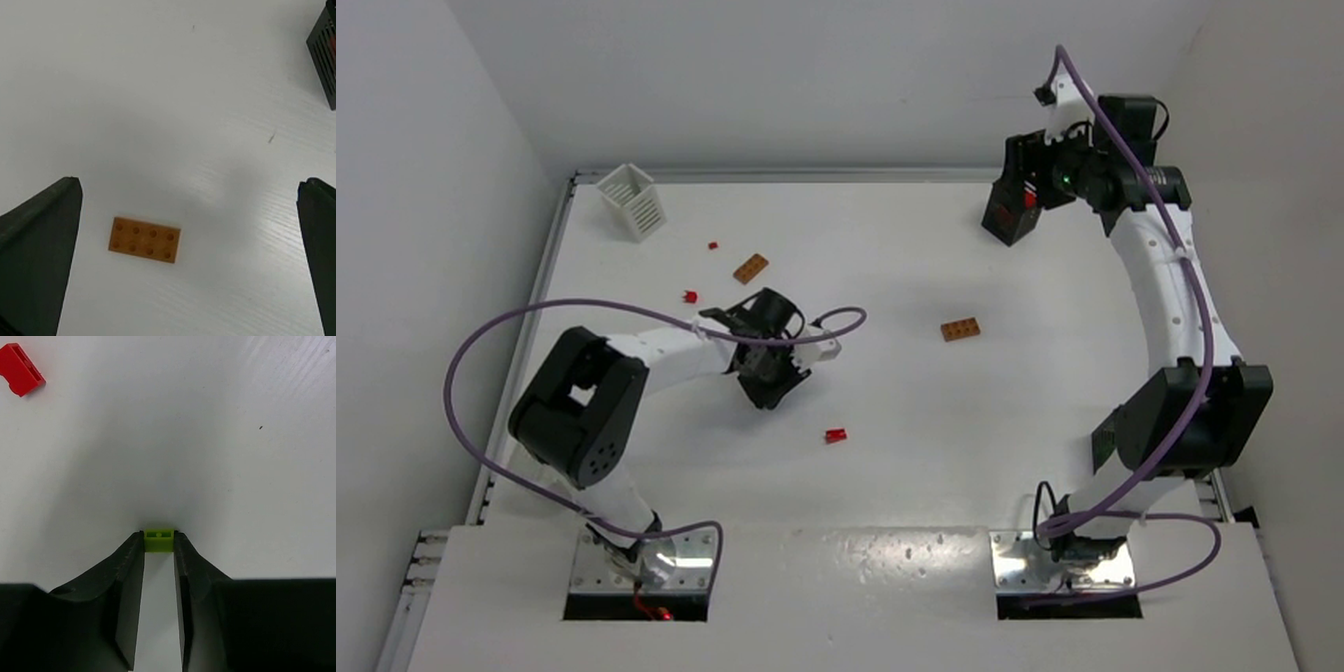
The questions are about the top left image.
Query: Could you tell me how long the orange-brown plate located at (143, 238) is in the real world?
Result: Roughly 0.065 m at its longest.
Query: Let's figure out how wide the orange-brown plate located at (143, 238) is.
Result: That'd be about 0.034 m.
